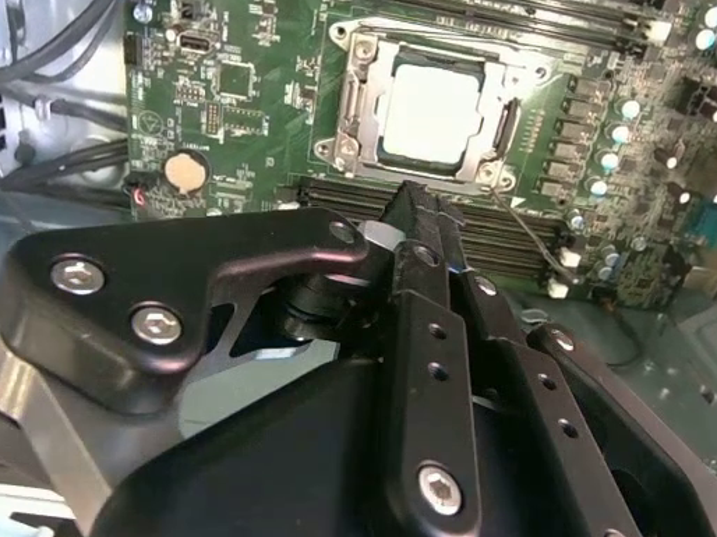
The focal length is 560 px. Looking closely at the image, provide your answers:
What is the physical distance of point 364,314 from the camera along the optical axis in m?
0.115

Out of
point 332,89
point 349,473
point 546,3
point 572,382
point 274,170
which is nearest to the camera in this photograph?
point 349,473

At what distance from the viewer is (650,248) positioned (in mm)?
295

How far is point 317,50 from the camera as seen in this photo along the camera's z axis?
249 mm

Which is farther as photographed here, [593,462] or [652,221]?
[652,221]

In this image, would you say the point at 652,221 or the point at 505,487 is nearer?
the point at 505,487

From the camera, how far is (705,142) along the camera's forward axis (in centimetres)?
26.2

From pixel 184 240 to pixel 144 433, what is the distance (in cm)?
3.1

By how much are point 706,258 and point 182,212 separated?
0.910 ft

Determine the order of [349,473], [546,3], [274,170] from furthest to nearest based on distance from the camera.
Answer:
[274,170]
[546,3]
[349,473]

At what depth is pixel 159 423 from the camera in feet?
0.235

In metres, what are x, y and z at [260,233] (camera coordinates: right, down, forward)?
(-0.017, -0.006, 0.099)

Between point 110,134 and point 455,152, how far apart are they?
17.9 centimetres

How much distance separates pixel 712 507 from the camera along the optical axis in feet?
0.269

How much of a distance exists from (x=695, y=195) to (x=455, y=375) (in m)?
0.256

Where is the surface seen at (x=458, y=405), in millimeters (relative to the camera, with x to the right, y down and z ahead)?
(14, 19, 77)

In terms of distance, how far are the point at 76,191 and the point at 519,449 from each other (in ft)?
0.968

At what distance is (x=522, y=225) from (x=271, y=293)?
0.208m

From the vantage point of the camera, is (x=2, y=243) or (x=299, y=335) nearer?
(x=299, y=335)

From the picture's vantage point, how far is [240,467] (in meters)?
0.063

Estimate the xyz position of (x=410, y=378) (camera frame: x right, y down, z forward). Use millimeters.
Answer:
(7, 15, 78)

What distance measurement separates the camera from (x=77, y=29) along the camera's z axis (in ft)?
0.671

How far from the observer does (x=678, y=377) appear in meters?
0.254
